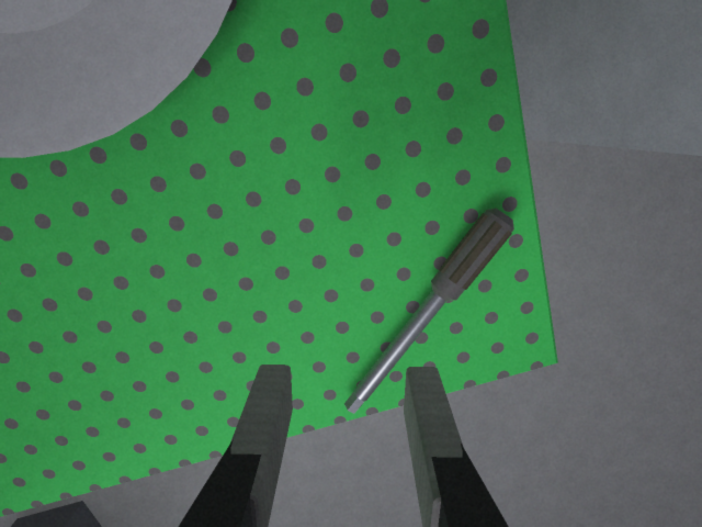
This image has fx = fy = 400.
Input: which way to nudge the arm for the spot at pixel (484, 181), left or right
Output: right
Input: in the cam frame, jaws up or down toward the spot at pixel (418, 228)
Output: up
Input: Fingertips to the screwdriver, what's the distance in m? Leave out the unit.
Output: 0.087
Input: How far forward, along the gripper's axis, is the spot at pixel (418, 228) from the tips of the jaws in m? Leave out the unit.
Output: 0.090
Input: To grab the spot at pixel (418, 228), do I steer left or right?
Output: right
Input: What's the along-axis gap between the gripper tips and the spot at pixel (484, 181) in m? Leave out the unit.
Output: 0.092
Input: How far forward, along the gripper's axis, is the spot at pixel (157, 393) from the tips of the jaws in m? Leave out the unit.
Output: 0.083
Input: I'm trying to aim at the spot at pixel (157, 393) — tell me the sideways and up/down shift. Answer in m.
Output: left 0.105, down 0.067
